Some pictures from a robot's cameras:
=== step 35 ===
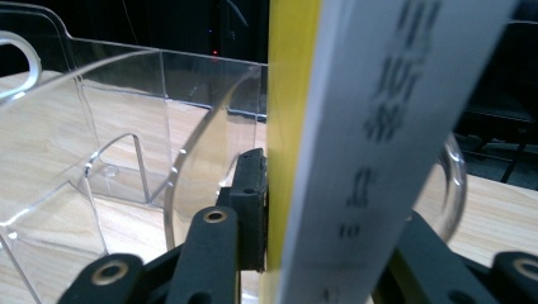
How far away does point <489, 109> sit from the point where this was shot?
51.4 inches.
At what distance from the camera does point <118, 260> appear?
2.2 inches.
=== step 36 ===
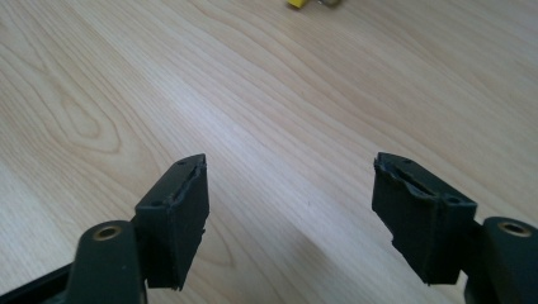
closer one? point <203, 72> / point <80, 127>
Point <80, 127>.
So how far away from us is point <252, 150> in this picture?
5.8 inches.
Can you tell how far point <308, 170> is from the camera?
5.8 inches.
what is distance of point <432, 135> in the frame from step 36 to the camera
7.0 inches.
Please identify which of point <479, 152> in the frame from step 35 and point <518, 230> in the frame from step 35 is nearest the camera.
Point <518, 230> in the frame from step 35.
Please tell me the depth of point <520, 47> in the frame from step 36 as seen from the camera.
10.3 inches.
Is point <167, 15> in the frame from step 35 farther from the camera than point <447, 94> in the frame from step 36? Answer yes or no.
Yes.
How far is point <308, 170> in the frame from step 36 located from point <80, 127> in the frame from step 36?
4.6 inches.
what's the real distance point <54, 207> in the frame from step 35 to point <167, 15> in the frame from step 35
50.0 inches.
